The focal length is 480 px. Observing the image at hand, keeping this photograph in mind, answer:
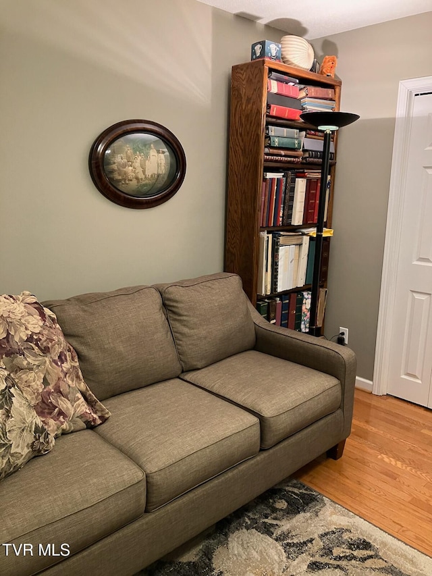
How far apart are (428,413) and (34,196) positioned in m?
2.64

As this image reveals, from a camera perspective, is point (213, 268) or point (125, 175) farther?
point (213, 268)

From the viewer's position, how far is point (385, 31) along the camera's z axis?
294cm

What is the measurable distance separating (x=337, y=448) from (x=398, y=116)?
6.55 ft

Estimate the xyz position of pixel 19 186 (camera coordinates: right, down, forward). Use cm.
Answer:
(-88, -46, 216)

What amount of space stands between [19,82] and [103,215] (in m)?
0.71

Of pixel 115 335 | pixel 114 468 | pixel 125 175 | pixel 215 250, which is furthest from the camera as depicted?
pixel 215 250

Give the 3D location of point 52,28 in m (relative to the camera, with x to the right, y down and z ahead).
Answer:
(-0.73, -1.17, 2.16)

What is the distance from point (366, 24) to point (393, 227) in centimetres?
127

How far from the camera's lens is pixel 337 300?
345 cm

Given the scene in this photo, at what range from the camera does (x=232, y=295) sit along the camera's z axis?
8.69 feet

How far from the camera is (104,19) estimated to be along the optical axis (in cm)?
232

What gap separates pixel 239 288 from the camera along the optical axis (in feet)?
9.00

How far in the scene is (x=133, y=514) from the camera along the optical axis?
155cm

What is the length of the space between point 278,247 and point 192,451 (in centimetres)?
158

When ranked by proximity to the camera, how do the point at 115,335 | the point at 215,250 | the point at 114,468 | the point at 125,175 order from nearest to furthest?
1. the point at 114,468
2. the point at 115,335
3. the point at 125,175
4. the point at 215,250

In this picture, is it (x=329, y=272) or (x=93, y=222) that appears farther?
(x=329, y=272)

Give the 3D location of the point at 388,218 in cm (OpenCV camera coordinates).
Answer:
(110, -44, 308)

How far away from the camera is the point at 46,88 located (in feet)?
7.17

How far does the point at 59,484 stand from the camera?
1466 mm

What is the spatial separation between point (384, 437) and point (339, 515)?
31.7 inches

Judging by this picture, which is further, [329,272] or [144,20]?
[329,272]

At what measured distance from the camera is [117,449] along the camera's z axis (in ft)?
5.65
